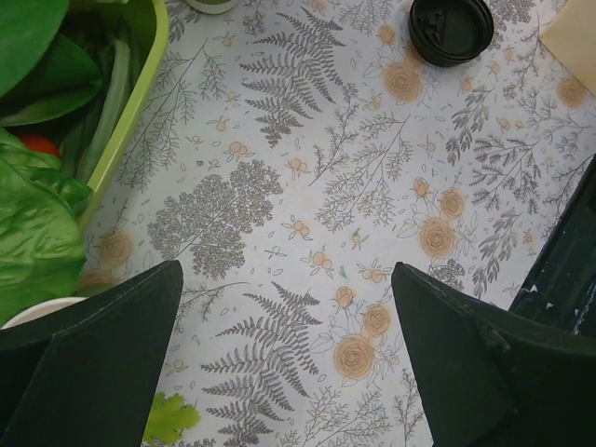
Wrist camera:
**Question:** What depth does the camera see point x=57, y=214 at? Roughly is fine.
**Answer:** 7 inches from the camera.

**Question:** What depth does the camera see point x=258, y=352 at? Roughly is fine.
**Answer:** 13 inches from the camera.

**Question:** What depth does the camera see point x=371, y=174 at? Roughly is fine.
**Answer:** 15 inches from the camera.

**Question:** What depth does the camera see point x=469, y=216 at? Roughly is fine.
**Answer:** 15 inches from the camera.

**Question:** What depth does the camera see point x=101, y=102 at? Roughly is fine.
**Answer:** 11 inches from the camera.

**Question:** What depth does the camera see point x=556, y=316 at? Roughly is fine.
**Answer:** 15 inches from the camera.

